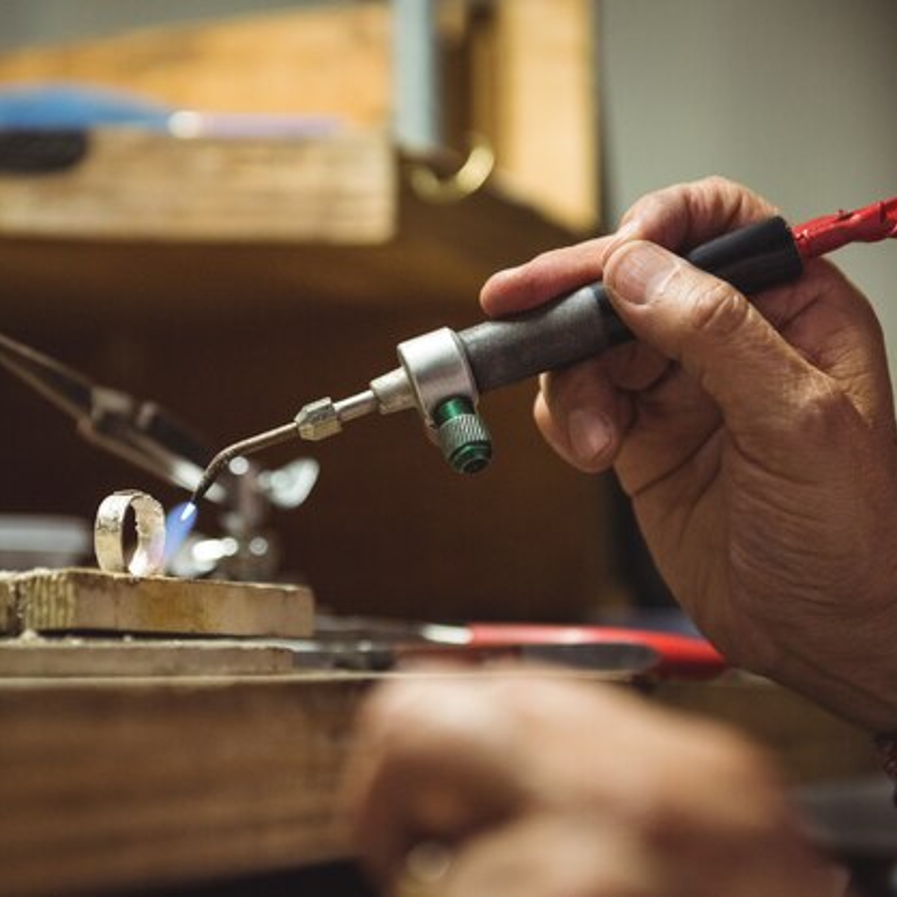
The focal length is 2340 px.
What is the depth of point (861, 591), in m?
0.705
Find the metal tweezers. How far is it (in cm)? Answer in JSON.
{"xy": [97, 408], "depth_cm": 75.9}
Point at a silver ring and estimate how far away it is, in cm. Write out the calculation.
Position in the image: (144, 533)
Opposite edges: (125, 490), (136, 576)
Span in the image = √((136 - 125)² + (576 - 490)²) = 87 px
True span ≈ 2.2 cm
Depth = focal length × true span / span in the image = 2340 × 2.2 / 87 = 59.2 cm
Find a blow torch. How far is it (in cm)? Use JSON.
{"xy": [574, 333], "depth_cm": 65.7}
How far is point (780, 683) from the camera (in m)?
0.742
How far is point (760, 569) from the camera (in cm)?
71.4
